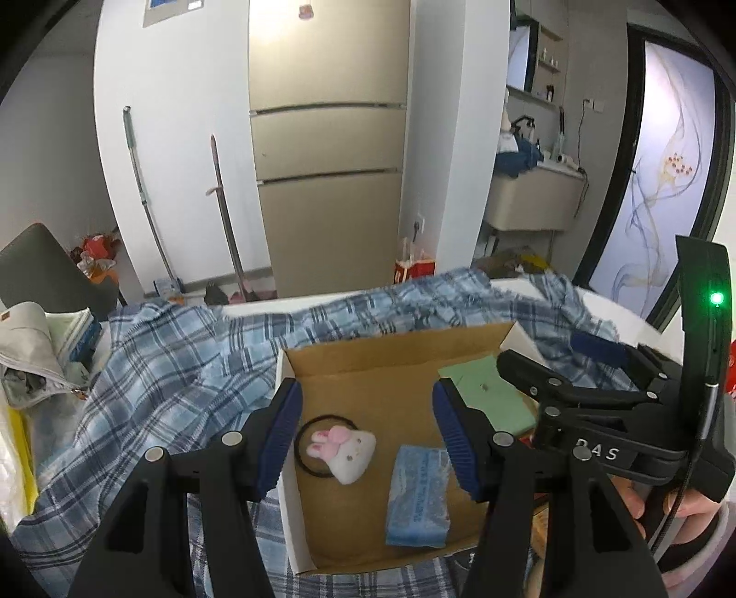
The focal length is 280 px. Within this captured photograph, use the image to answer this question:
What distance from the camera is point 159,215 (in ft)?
3.798

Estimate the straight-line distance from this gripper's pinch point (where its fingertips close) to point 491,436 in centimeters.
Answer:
6.7

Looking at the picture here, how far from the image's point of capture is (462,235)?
1.324 meters

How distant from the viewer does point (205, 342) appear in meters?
0.285

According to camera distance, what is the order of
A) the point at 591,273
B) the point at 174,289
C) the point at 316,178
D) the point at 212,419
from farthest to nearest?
the point at 591,273 → the point at 174,289 → the point at 316,178 → the point at 212,419

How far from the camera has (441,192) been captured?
3.902 ft

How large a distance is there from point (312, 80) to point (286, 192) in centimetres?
40.3

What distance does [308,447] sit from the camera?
0.652 ft

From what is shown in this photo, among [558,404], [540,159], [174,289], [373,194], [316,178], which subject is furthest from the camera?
[174,289]

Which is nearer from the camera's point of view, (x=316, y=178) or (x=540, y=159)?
(x=316, y=178)

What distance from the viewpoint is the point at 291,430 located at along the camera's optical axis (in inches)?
3.89

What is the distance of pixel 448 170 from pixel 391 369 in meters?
1.102

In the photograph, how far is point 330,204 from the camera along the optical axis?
3.148 feet

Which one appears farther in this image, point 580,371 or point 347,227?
point 347,227

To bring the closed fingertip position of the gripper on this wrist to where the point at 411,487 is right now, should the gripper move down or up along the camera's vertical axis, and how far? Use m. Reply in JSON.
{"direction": "down", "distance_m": 0.085}

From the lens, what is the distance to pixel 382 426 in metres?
0.227

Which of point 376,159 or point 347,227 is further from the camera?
point 347,227

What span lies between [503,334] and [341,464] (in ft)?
0.699

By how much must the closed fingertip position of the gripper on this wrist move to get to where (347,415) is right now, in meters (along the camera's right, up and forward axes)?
(-0.018, -0.057, 0.103)

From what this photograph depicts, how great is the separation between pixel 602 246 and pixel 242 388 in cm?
215.7

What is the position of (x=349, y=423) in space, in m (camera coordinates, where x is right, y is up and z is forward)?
(-0.016, -0.096, 0.228)

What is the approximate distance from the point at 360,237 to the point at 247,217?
70.5cm

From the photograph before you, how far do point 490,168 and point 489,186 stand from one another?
0.310 ft

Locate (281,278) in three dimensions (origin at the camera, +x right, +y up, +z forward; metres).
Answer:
(-0.351, 0.129, 1.109)

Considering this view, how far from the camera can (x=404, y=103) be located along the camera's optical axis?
2.527 ft

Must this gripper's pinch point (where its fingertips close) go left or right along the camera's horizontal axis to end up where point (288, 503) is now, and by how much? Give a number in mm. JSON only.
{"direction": "left", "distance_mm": 50}

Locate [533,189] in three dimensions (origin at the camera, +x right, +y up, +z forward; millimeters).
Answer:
(862, 627, 1190)
